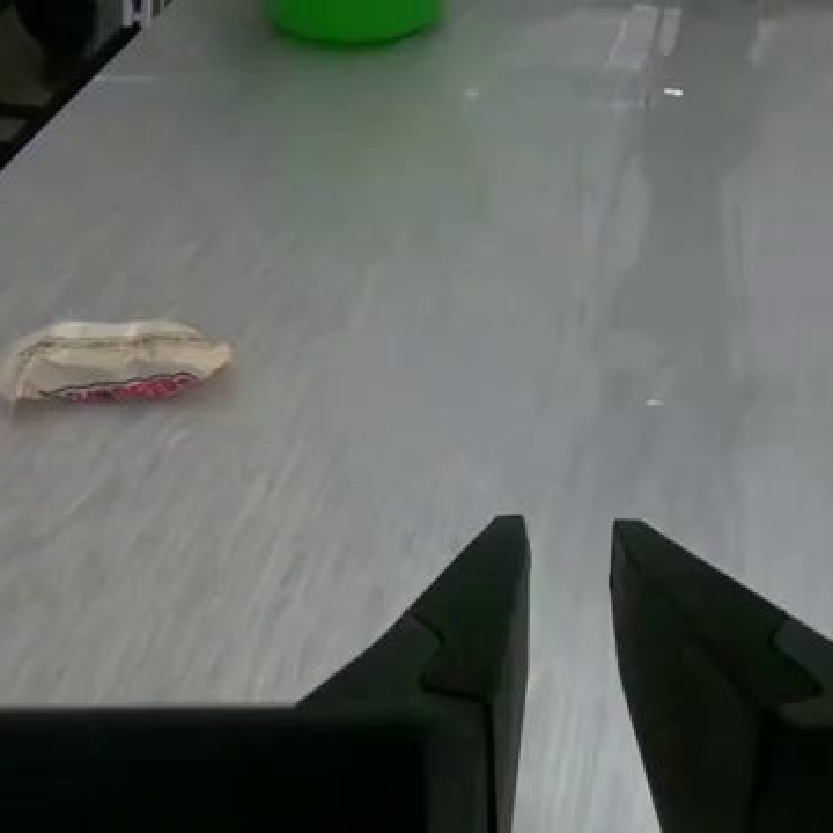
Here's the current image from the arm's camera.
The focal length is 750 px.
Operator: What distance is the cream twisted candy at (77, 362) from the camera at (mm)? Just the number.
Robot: 253
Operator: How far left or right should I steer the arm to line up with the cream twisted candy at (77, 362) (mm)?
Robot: 155 left
